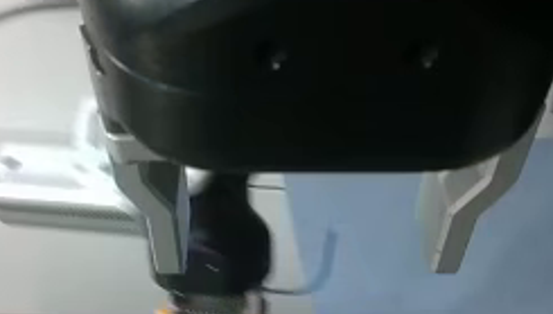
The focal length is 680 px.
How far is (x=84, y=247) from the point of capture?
1094mm

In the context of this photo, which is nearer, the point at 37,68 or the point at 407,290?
the point at 407,290

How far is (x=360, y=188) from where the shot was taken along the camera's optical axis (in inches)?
40.79

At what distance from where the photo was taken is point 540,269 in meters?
0.829

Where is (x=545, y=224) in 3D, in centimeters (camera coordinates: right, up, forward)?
(35.5, -9.0, 91.6)

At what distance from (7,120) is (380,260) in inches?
30.43

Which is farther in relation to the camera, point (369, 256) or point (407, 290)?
point (369, 256)

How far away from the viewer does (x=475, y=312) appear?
761 mm

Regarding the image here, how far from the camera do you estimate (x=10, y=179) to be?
0.950ft

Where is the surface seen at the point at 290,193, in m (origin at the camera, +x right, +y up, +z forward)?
(0.021, -0.055, 1.048)

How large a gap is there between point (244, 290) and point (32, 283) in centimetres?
81.3

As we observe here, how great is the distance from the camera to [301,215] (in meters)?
0.989

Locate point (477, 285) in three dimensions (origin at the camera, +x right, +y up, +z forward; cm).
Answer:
(23.6, -15.1, 80.4)

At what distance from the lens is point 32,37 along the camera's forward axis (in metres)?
1.253

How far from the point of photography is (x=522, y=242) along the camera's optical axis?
88.1 centimetres

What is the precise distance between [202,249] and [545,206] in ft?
2.354

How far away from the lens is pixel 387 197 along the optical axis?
3.299 ft

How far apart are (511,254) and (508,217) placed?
87mm

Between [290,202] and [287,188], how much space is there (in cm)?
4.0

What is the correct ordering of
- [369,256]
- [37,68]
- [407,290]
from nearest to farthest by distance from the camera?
[407,290]
[369,256]
[37,68]

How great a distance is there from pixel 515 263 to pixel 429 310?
148 millimetres

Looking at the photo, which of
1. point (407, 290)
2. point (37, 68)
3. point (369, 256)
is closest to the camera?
point (407, 290)
